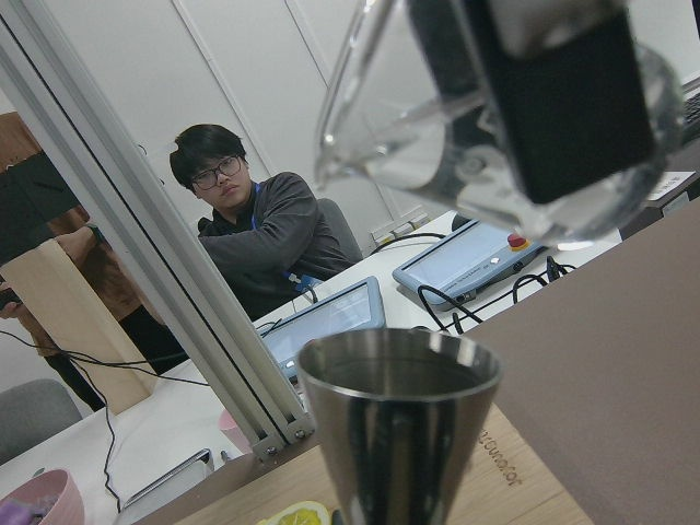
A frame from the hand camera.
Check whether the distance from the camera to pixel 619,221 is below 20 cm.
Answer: Yes
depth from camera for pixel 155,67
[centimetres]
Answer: 213.3 cm
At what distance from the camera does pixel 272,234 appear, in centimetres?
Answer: 127.7 cm
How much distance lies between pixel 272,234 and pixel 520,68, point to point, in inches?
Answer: 48.2 in
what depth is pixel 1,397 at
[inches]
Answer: 47.9 in
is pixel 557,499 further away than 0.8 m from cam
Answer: No
